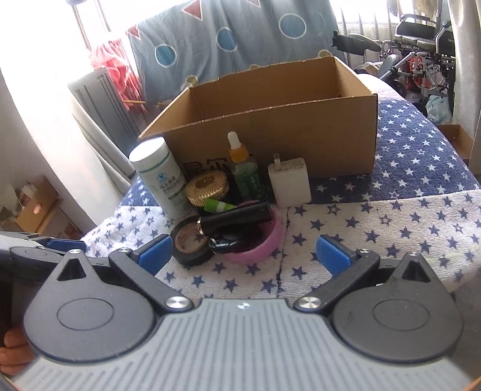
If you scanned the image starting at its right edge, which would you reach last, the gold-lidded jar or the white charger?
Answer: the gold-lidded jar
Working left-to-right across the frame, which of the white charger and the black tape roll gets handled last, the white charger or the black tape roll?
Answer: the white charger
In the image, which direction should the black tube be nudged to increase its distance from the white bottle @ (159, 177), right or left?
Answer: right
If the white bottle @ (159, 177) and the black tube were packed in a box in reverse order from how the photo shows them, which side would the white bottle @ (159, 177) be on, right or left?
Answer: right
